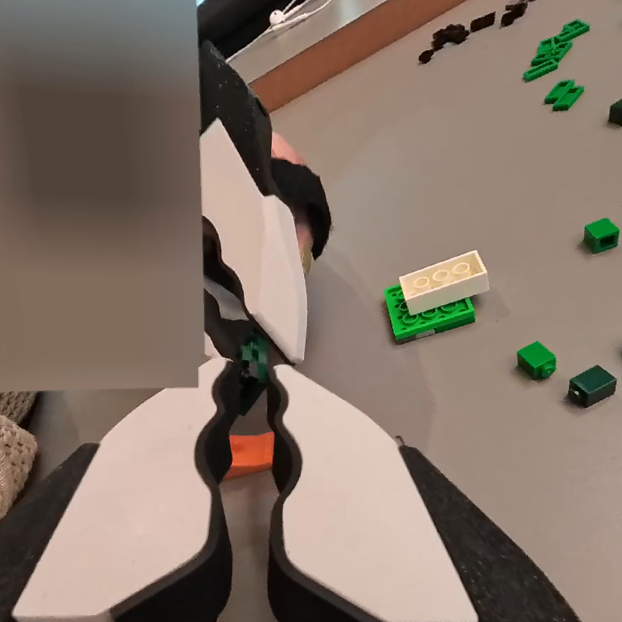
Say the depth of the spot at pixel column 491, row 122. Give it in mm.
Close to 311 mm.
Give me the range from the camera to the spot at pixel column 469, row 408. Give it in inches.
Roughly 6.9 in.
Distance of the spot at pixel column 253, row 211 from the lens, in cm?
Maybe 16.3 cm.
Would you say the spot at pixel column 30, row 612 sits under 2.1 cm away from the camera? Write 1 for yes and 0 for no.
0
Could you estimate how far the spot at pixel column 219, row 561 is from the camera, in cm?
Roughly 6.6 cm.
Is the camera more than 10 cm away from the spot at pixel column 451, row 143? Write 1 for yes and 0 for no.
1
